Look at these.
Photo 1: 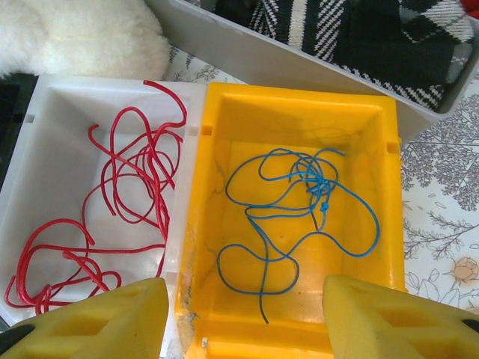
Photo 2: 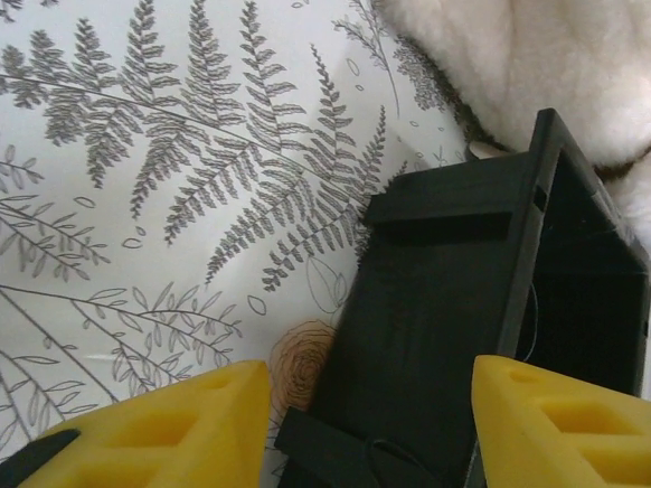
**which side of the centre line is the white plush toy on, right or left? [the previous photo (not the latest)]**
left

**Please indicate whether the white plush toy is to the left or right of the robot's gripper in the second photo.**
right

